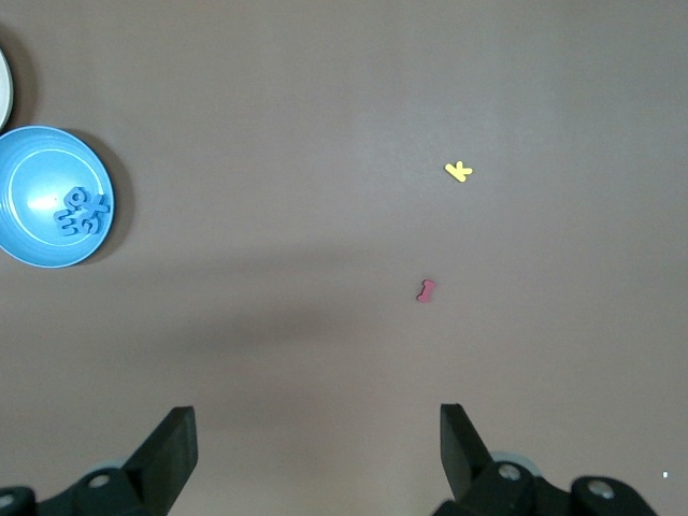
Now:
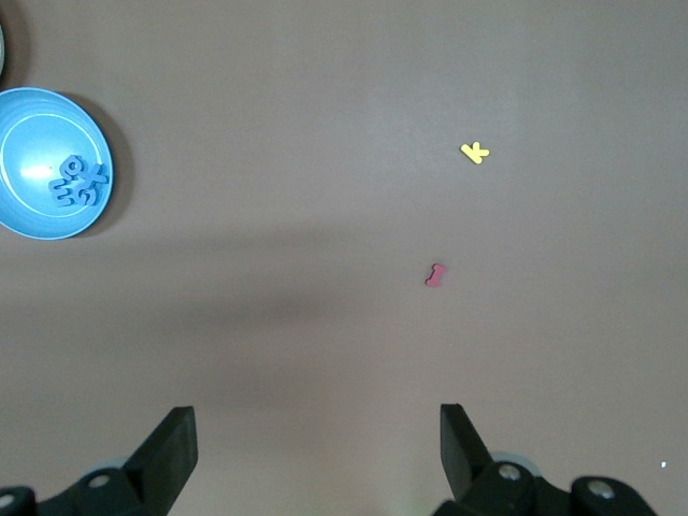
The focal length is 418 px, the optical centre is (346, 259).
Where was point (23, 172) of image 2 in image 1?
[29, 204]
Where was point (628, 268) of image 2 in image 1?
[615, 277]
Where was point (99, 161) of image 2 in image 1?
[101, 192]
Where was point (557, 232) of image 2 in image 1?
[543, 245]
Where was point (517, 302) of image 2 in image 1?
[508, 315]
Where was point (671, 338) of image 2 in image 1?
[663, 345]
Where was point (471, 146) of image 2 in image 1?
[454, 165]
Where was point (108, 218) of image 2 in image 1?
[109, 246]
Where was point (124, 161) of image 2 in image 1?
[124, 191]
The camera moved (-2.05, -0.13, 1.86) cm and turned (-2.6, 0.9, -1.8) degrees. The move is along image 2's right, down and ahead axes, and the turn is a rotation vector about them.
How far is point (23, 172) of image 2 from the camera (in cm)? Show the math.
Same point in image 1: (29, 204)
Lens distortion: small
With the camera's turn undone = (29, 204) rotated by (2.6, -0.9, 1.8) degrees = (18, 174)
Shift in x = 18 − 23 = -5 px, too small to triangulate
Estimated depth ≈ 56.9 cm
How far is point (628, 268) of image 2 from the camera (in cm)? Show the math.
Same point in image 1: (615, 277)
Lens distortion: small
With the camera's turn undone = (615, 277) rotated by (2.6, -0.9, 1.8) degrees = (605, 266)
Shift in x = 605 − 628 = -23 px
Pixels from centre = 605 − 346 = 259 px
Depth = (focal length × move right − pixels from centre × move ahead) / shift = (418 × (-2.05) − 259 × 1.86) / (-23) = (-856.9 − 481.74) / (-23) = -1338.64 / (-23) = 58.2 cm
